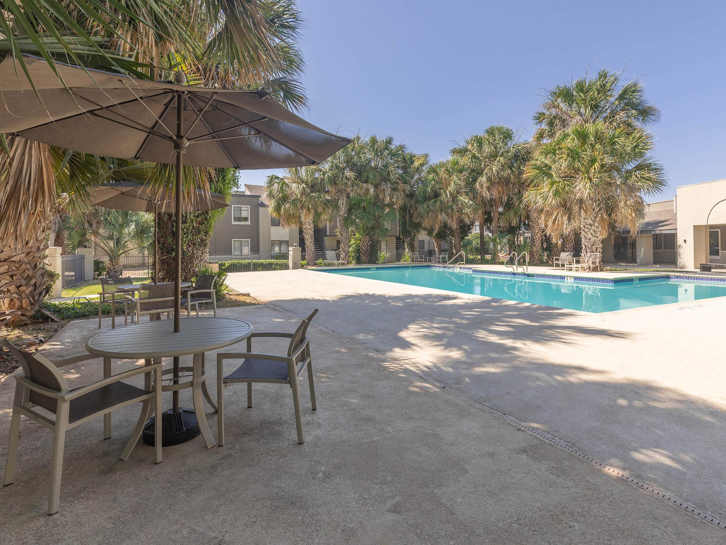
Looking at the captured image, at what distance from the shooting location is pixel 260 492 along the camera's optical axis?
212 centimetres

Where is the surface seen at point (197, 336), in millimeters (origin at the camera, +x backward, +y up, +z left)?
(-2744, -460, 1192)

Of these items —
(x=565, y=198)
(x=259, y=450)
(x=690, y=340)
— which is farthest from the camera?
(x=565, y=198)

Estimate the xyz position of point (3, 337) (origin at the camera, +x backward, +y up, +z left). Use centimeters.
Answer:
(-590, -100, 553)

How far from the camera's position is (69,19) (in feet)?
4.54

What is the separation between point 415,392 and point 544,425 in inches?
44.9

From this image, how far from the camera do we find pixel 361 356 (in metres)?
4.80

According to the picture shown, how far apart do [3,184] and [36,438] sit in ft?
11.1

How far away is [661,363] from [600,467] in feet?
9.06

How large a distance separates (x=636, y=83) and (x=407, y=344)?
774 inches

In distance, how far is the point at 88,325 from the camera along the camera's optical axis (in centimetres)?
670

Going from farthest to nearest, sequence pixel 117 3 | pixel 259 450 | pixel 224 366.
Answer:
pixel 224 366, pixel 259 450, pixel 117 3

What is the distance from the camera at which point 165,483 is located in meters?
2.24

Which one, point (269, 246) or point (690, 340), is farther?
point (269, 246)

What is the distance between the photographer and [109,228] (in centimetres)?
1578

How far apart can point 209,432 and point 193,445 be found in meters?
0.16

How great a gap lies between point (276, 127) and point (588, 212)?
16.7 metres

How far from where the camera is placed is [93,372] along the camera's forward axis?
4212 mm

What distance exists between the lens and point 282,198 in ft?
69.9

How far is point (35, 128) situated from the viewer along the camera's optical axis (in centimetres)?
293

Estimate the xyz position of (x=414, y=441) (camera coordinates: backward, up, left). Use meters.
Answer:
(-2.67, -1.19, -0.36)

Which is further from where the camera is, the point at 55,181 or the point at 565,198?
the point at 565,198

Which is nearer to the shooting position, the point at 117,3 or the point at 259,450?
the point at 117,3
